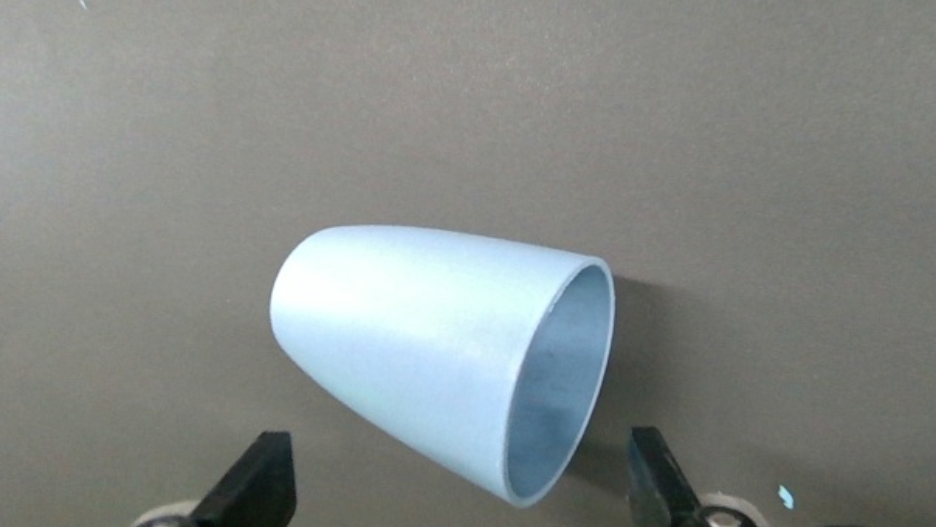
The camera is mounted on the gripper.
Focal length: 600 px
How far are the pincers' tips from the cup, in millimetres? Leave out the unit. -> 36
